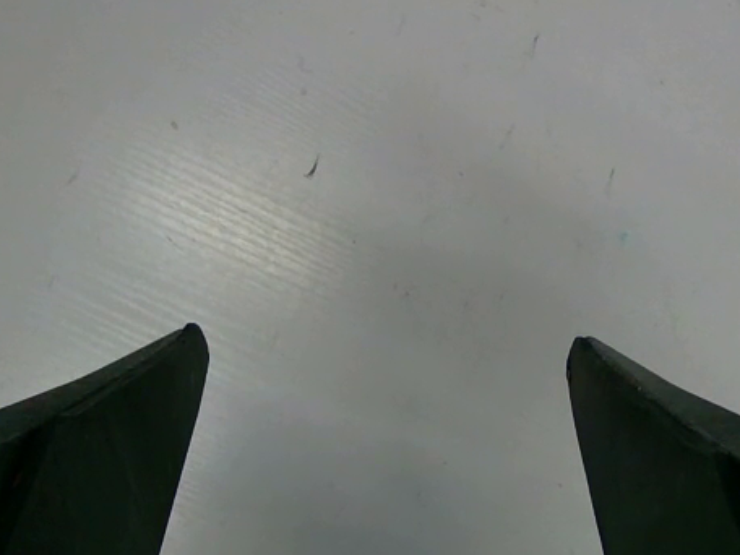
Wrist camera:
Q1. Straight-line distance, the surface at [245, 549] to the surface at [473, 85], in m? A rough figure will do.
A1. 0.26 meters

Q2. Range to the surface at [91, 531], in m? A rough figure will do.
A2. 0.10 meters

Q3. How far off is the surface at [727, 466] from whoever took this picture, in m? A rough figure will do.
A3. 0.07 meters

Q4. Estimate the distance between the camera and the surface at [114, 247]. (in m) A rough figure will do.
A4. 0.31 meters

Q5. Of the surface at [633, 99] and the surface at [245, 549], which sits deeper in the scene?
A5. the surface at [633, 99]

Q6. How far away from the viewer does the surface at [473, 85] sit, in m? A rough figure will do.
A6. 0.34 meters

